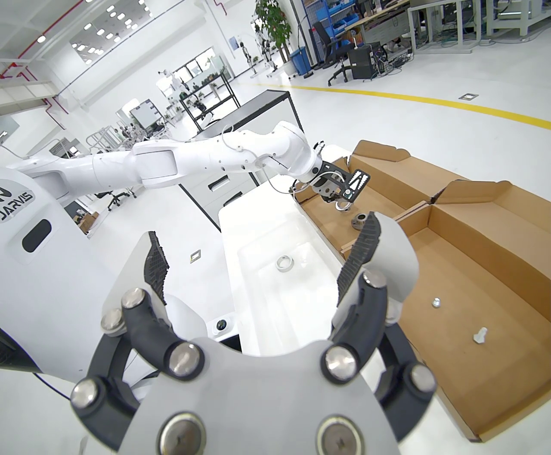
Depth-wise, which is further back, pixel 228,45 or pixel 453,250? pixel 228,45
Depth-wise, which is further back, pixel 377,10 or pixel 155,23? pixel 155,23
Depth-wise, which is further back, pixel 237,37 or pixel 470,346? pixel 237,37
